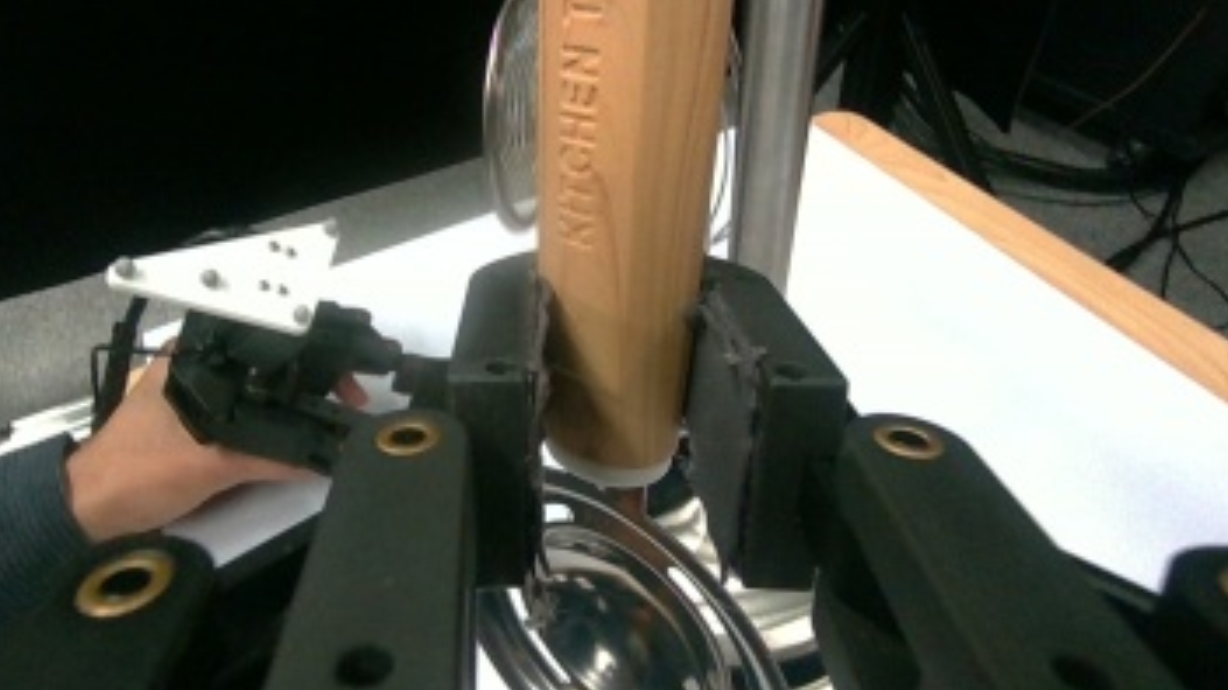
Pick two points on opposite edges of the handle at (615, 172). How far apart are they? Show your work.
Physical span ≈ 1.9 cm
Endpoints: (542, 168), (706, 179)
Apparent span = √((706 − 542)² + (179 − 168)²) = 164 px
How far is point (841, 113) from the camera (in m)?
0.62
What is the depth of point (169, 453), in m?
0.34
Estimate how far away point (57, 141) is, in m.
1.06
